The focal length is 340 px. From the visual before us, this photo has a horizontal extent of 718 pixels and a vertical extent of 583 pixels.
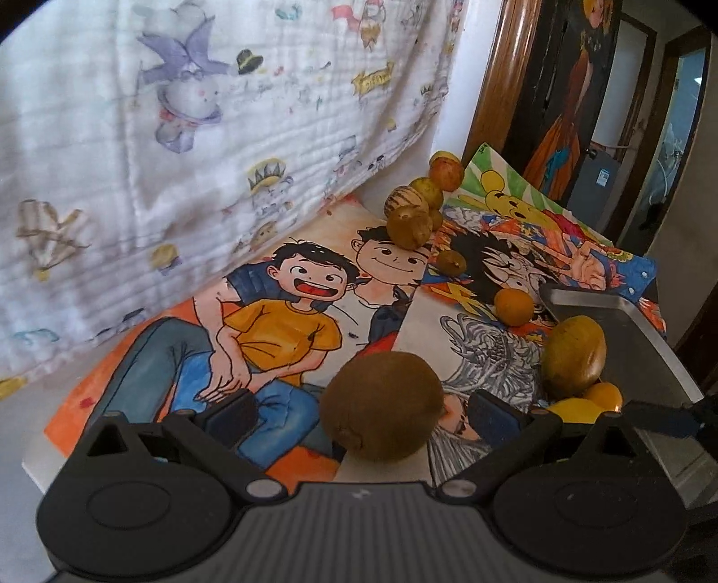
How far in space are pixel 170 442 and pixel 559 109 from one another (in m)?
1.17

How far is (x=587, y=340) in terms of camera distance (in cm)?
20.4

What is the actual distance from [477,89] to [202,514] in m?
0.71

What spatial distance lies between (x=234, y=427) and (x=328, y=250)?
220 mm

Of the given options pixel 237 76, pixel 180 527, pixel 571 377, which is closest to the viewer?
pixel 180 527

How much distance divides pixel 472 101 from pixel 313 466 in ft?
2.21

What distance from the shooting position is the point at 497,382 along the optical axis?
0.712ft

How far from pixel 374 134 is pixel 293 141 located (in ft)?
0.55

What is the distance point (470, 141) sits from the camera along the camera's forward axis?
0.59m

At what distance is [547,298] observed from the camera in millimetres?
315

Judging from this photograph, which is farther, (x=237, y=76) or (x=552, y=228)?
(x=552, y=228)

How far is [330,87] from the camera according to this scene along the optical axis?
0.629ft

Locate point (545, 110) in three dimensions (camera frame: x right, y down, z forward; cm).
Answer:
(52.0, -57.2, 71.8)

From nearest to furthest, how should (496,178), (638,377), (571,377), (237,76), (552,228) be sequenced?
(237,76) → (571,377) → (638,377) → (552,228) → (496,178)

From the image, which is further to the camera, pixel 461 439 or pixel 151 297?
pixel 461 439

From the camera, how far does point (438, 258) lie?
31.3 centimetres

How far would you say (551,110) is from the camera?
739mm

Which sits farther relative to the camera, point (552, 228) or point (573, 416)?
point (552, 228)

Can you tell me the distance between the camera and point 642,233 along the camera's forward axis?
167.5 centimetres

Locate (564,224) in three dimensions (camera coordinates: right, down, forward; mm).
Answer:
(407, -175, 567)

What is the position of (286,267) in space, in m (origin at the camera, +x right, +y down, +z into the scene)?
(-0.063, -0.036, 0.271)

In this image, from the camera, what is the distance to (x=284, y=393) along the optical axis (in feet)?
0.58

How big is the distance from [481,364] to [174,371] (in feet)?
0.66
